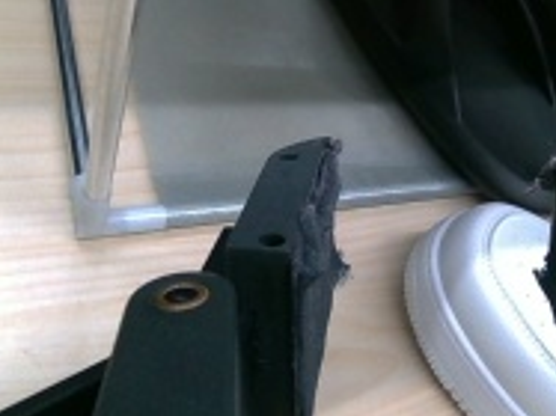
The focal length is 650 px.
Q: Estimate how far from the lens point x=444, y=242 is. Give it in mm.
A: Close to 281 mm.
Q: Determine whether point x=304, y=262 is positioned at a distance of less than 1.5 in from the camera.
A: no
